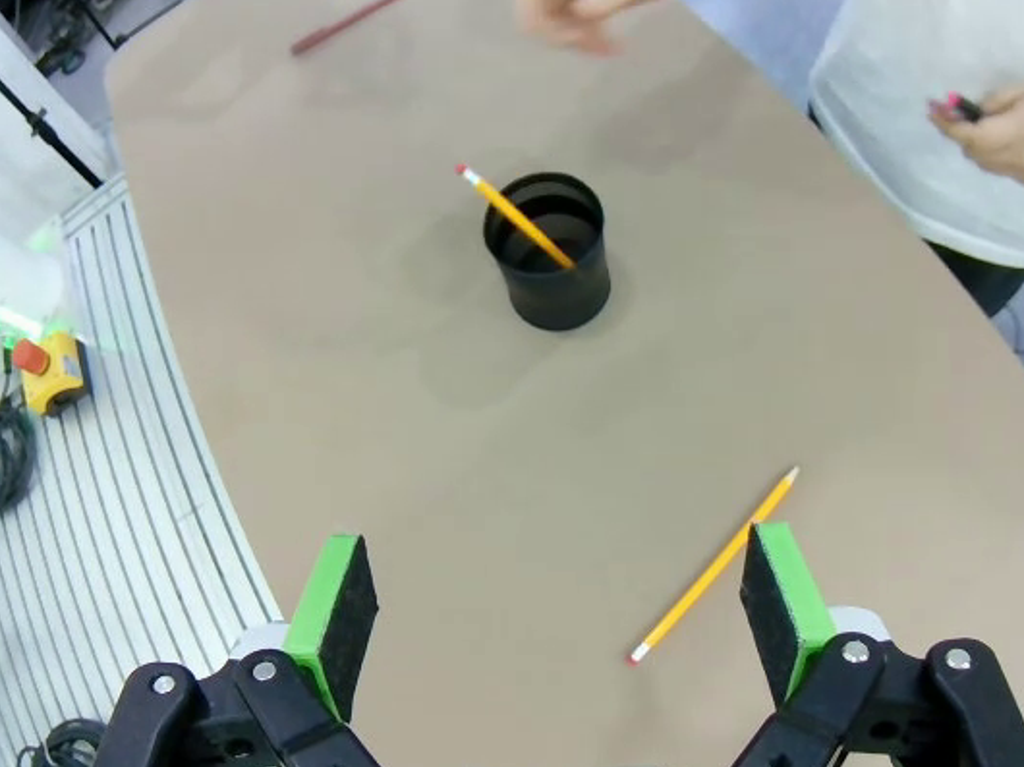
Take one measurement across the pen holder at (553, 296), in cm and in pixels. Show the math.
Actual size ~ 11.8 cm
Edge pixels: (539, 175), (553, 329)
Size in the image = sqrt((553 - 539)**2 + (329 - 175)**2) = 155 px
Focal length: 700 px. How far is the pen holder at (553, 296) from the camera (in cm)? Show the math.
Depth = focal length * actual size / size in the image = 700 * 11.8 / 155 = 53.3 cm
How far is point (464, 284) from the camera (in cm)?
57.2
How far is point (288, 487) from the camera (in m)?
0.529
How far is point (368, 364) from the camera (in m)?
0.558
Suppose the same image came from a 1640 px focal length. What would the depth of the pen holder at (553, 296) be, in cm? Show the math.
Depth = focal length * actual size / size in the image = 1640 * 11.8 / 155 = 124.9 cm
